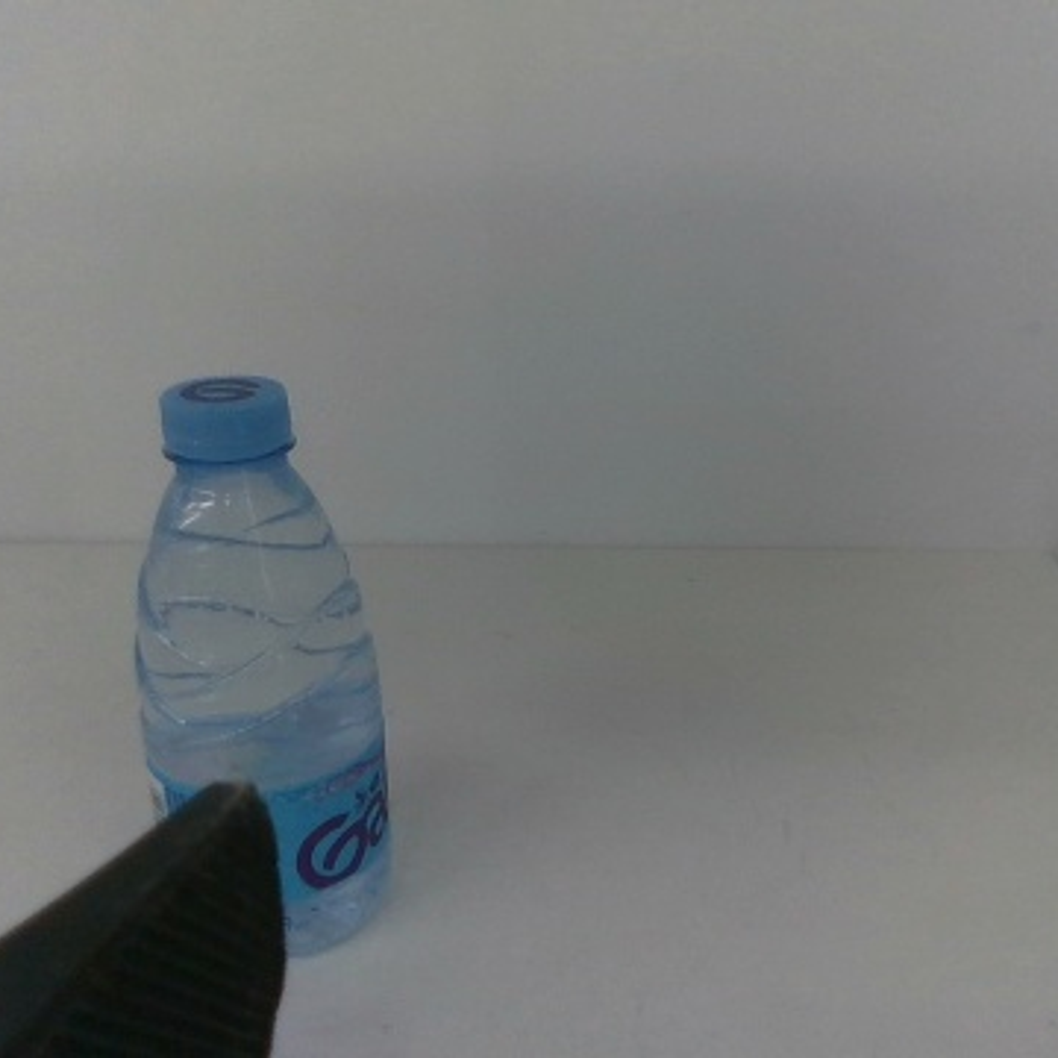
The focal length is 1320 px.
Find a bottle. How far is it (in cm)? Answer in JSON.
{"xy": [254, 650], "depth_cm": 34.4}
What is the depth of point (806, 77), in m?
0.56
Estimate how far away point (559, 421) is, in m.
0.62
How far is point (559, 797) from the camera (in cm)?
45.7
